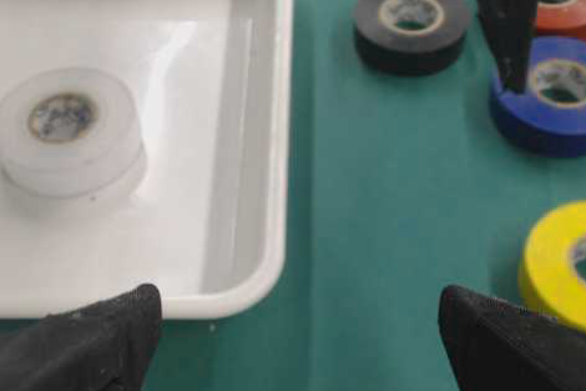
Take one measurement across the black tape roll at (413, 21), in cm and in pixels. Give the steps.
Real size ≈ 6.4 cm
Opposite edges: (355, 26), (468, 26)
Apparent size = 468 - 355 = 113 px
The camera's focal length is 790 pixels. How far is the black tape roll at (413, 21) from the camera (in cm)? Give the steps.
Depth = focal length · real size / apparent size = 790 · 6.4 / 113 = 44.7 cm
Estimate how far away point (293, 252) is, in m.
0.392
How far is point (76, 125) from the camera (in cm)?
42.4
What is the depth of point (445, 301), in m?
0.160
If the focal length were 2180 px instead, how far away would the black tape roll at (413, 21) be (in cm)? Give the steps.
Depth = focal length · real size / apparent size = 2180 · 6.4 / 113 = 123.5 cm
